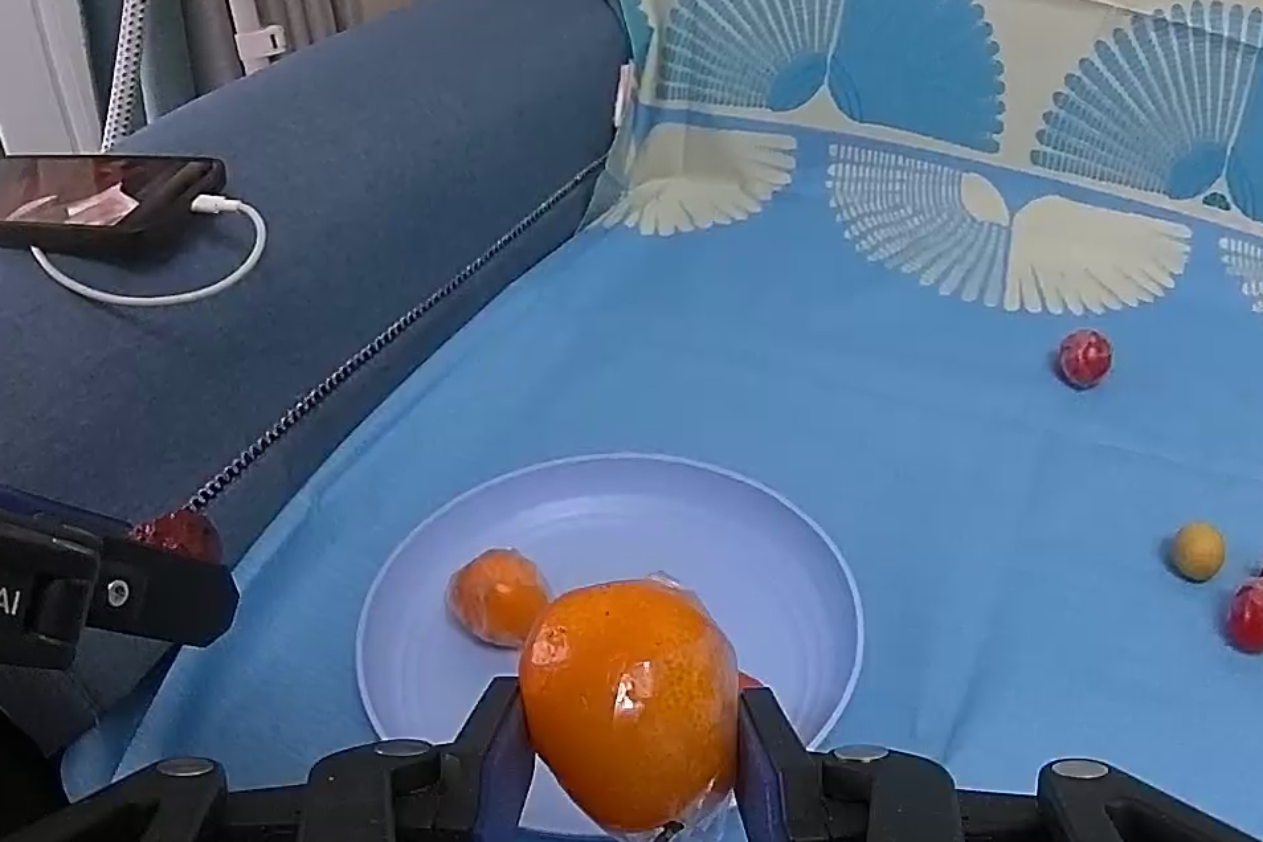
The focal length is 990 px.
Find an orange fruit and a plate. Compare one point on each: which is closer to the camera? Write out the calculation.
Orange fruit: pixel (624, 671), depth ≈ 12.6 cm
Plate: pixel (771, 576), depth ≈ 40.6 cm
Compare the depths: 12.6 < 40.6
Closer: orange fruit
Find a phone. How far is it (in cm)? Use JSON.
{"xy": [86, 205], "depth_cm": 38.4}
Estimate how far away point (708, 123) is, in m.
0.715
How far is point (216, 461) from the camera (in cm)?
41.9
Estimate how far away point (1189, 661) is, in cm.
36.1
